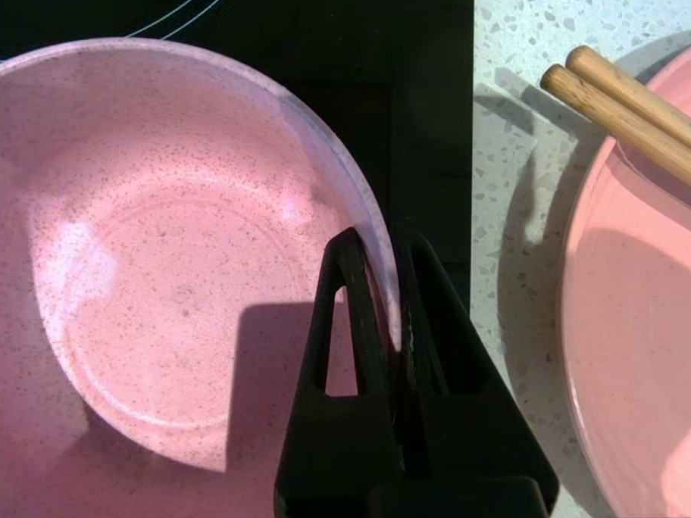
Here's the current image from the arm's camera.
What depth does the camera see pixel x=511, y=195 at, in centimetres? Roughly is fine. 15 centimetres
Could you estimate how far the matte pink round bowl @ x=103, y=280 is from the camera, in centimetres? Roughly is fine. 15 centimetres
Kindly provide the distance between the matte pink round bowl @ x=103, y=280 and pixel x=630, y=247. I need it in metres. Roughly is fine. 0.16 metres
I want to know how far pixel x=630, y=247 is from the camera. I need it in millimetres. 149 millimetres
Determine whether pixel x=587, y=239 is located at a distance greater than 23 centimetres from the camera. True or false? False
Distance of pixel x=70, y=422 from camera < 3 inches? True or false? False
